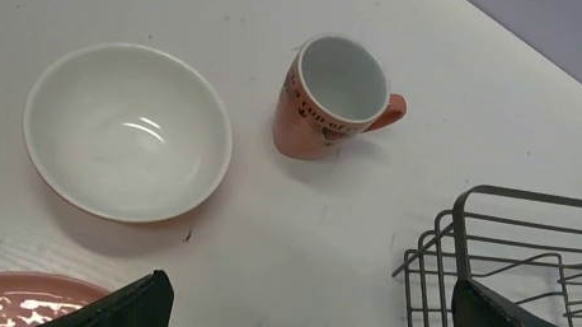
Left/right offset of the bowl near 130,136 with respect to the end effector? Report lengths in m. Left by 0.132 metres.
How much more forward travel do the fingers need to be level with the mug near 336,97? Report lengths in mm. 219 millimetres.
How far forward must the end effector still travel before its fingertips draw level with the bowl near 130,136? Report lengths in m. 0.179 metres.
